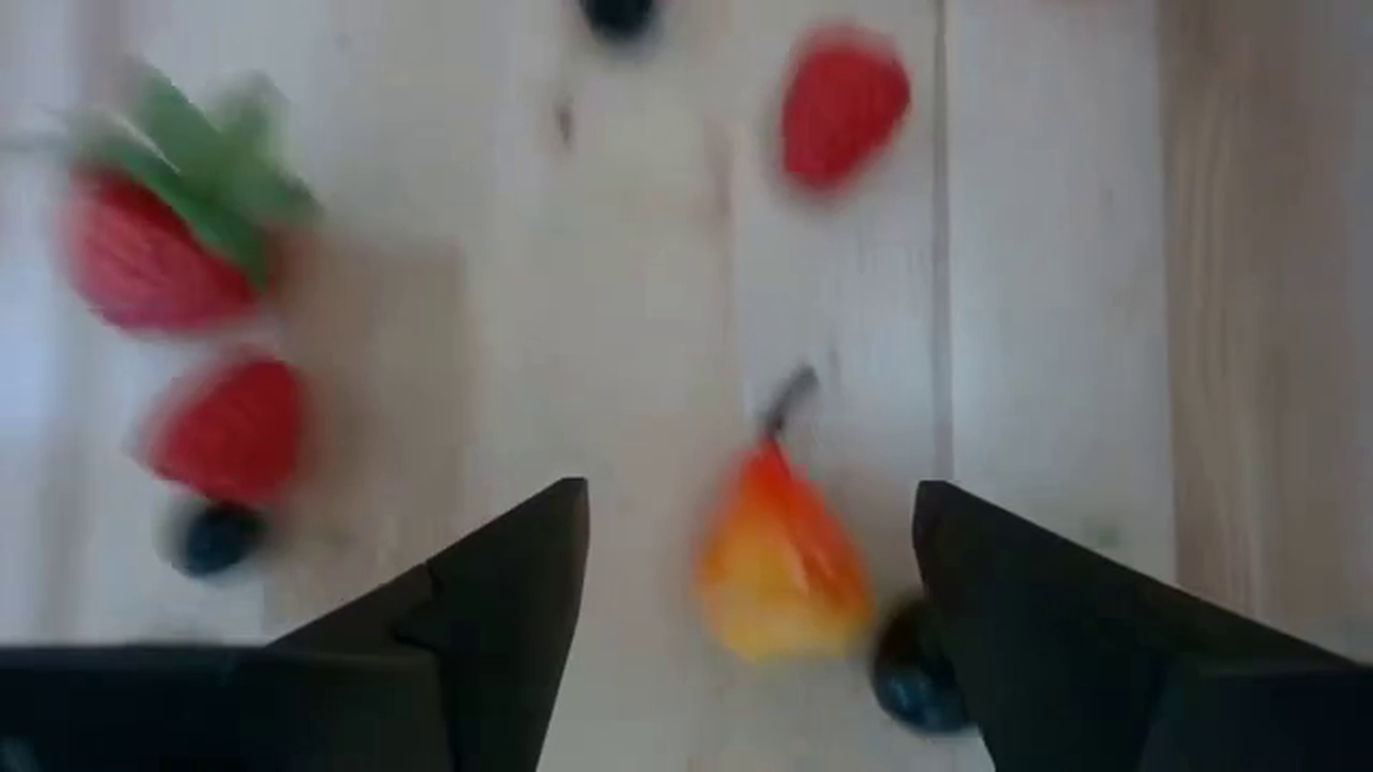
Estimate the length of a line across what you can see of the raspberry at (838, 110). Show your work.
Real span ≈ 2.2 cm
Opposite edges: (787, 85), (891, 137)
Span in pixels = √((891 - 787)² + (137 - 85)²) = 116 px
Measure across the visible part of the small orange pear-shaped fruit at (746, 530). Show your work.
Real span ≈ 2.3 cm
Opposite edges: (700, 543), (831, 508)
Span in pixels = √((831 - 700)² + (543 - 508)²) = 136 px
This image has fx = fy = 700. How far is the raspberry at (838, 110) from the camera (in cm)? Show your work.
Depth = focal length × real span / span in pixels = 700 × 2.2 / 116 = 13.3 cm
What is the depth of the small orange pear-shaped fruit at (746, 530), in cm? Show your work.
Depth = focal length × real span / span in pixels = 700 × 2.3 / 136 = 11.8 cm
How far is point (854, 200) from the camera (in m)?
0.14
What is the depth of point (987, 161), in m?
0.14
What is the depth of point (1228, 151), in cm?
14.2
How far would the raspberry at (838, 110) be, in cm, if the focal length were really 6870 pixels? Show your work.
Depth = focal length × real span / span in pixels = 6870 × 2.2 / 116 = 130.3 cm
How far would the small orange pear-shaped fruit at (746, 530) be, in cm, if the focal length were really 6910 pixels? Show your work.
Depth = focal length × real span / span in pixels = 6910 × 2.3 / 136 = 116.9 cm
